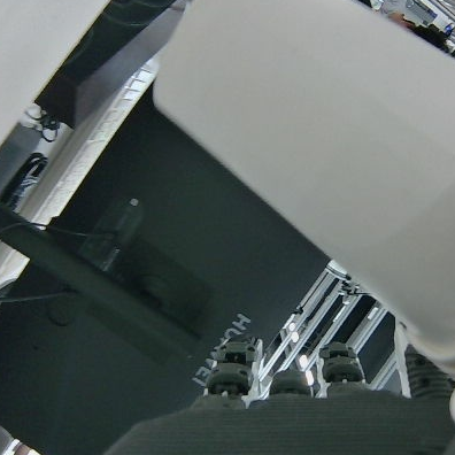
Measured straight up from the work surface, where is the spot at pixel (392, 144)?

9.0 in.

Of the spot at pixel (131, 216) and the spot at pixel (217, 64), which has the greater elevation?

The spot at pixel (217, 64).

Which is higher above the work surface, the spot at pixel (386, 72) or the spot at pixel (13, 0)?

The spot at pixel (386, 72).

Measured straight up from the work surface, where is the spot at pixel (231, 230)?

8.4 in.

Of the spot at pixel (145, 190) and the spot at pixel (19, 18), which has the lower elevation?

The spot at pixel (19, 18).

